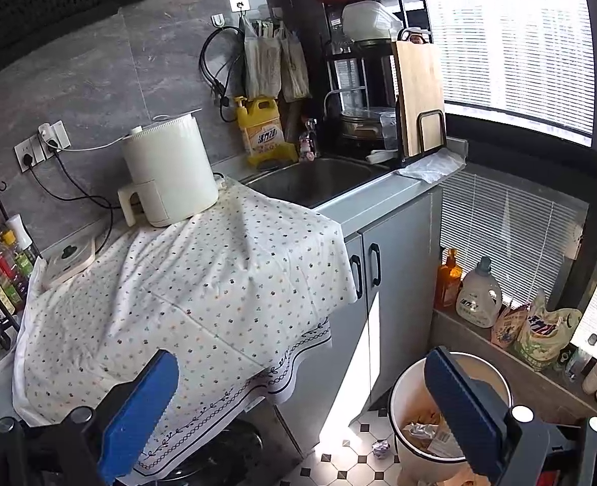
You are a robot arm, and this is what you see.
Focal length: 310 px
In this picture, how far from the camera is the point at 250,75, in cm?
That's 89.5 centimetres.

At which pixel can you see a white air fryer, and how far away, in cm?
168,171, 69.0 centimetres

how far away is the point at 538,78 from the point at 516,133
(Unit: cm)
Around 18.0 centimetres, point to point.

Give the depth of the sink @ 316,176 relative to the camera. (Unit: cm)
About 99.4 centimetres.

